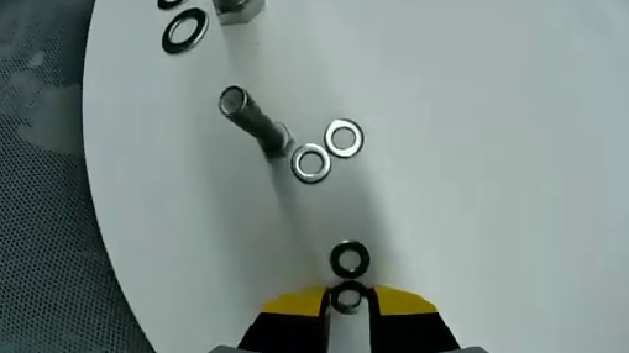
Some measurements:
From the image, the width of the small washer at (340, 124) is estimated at 1.9 cm.
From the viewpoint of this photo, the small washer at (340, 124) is 12.7 cm away.
